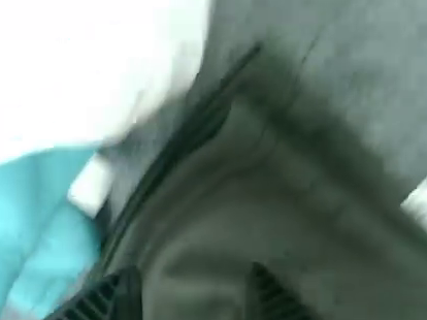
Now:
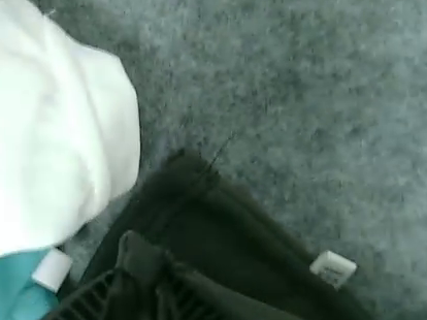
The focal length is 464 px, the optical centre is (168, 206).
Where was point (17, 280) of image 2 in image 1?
[50, 190]
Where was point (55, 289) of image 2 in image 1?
[92, 215]
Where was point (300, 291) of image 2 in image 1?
[391, 220]
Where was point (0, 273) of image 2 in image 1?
[31, 182]
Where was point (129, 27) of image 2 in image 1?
out of view
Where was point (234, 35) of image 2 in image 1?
out of view
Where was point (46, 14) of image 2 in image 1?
out of view
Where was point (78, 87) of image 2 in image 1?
out of view
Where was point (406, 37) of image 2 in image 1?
out of view
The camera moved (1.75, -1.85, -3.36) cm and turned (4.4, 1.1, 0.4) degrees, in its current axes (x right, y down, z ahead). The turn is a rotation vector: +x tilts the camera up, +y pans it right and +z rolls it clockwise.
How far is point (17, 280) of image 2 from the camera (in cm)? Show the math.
Same point in image 1: (50, 190)
Lens distortion: small
With the camera's turn undone = (50, 190) rotated by (-4.4, -1.1, -0.4) degrees = (40, 227)
Shift in y = 227 - 280 = -53 px
Pixels from centre = 227 - 206 = 21 px
Depth = (focal length * move down - pixels from centre * move ahead) / shift = (464 * (-1.85) - 21 * (-3.36)) / (-53) = (-858.4 - (-70.56)) / (-53) = -787.84 / (-53) = 14.9 cm
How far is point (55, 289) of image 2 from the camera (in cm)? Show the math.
Same point in image 1: (92, 215)
Lens distortion: small
With the camera's turn undone = (92, 215) rotated by (-4.4, -1.1, -0.4) degrees = (83, 251)
Shift in y = 251 - 289 = -38 px
Pixels from centre = 251 - 206 = 45 px
Depth = (focal length * move down - pixels from centre * move ahead) / shift = (464 * (-1.85) - 45 * (-3.36)) / (-38) = (-858.4 - (-151.2)) / (-38) = -707.2 / (-38) = 18.6 cm
